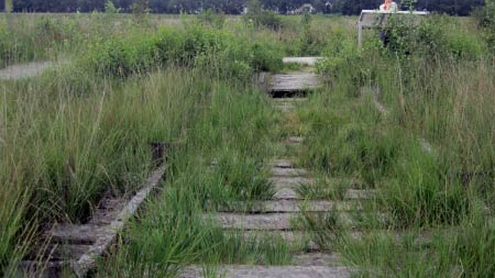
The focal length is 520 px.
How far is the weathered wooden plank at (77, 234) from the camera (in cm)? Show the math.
Endpoints: (51, 230), (102, 232)
Actual size ≈ 29.9 cm
Size in the image = √((102 - 51)² + (232 - 230)²) = 51 px
Depth = focal length · actual size / size in the image = 520 · 29.9 / 51 = 304.9 cm
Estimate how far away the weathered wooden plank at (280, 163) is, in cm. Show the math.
Endpoints: (270, 164), (292, 164)
Actual size ≈ 20.7 cm
Size in the image = 292 - 270 = 22 px
Depth = focal length · actual size / size in the image = 520 · 20.7 / 22 = 489.3 cm
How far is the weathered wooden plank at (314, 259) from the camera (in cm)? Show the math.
Endpoints: (294, 259), (339, 258)
Actual size ≈ 25.5 cm
Size in the image = √((339 - 294)² + (259 - 258)²) = 45 px
Depth = focal length · actual size / size in the image = 520 · 25.5 / 45 = 294.7 cm
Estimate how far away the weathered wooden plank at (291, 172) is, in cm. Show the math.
Endpoints: (271, 171), (307, 170)
Actual size ≈ 31.9 cm
Size in the image = √((307 - 271)² + (171 - 170)²) = 36 px
Depth = focal length · actual size / size in the image = 520 · 31.9 / 36 = 460.8 cm
